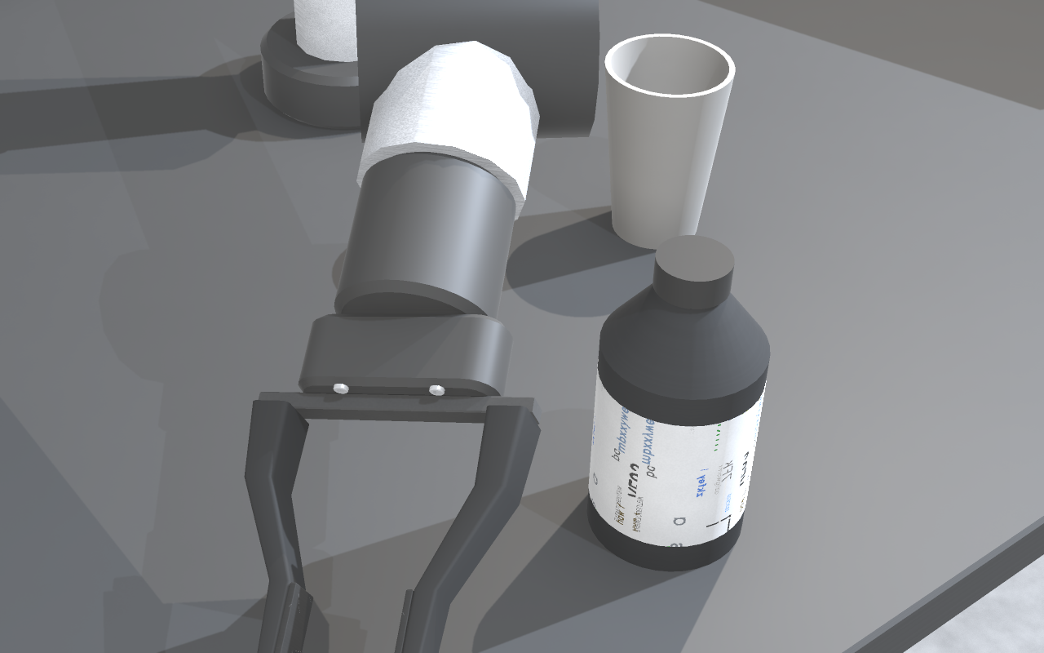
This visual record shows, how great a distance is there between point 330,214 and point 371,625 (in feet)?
0.958

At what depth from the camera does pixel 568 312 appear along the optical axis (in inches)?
30.46

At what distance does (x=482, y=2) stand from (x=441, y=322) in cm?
11.8

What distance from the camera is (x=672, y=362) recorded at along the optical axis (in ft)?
1.900

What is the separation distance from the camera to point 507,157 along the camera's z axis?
1.742 feet

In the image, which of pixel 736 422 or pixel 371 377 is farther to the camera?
pixel 736 422

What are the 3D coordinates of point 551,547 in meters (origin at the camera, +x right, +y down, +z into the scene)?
(0.013, 0.093, 0.647)

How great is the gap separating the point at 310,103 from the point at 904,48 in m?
0.393

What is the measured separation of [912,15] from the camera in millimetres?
1040

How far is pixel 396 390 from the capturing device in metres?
0.503

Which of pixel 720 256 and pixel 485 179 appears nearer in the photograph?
pixel 485 179

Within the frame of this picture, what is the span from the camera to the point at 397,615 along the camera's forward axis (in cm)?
61.6

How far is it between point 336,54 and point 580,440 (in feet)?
1.045

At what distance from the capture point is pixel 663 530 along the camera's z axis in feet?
2.044

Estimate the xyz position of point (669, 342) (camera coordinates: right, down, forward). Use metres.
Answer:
(0.056, 0.006, 0.580)

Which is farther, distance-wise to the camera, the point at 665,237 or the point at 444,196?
the point at 665,237

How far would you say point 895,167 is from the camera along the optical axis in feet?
2.915

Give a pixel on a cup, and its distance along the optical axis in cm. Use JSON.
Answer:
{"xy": [663, 132], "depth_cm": 76.5}
